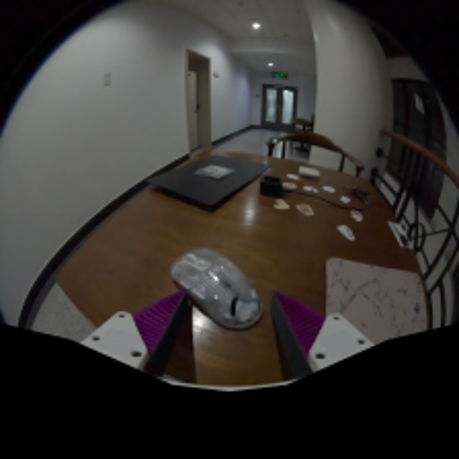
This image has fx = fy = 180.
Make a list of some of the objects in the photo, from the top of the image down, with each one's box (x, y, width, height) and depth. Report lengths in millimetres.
- wooden chair: [266, 131, 99, 45], 1106 mm
- black laptop: [148, 156, 122, 51], 438 mm
- white eraser: [299, 166, 21, 12], 509 mm
- black power adapter: [260, 176, 23, 21], 390 mm
- small paper sticker: [275, 199, 16, 10], 378 mm
- small paper sticker: [297, 205, 17, 12], 362 mm
- small paper sticker: [350, 211, 13, 10], 349 mm
- small paper sticker: [336, 225, 18, 17], 308 mm
- transparent computer mouse: [170, 248, 94, 80], 190 mm

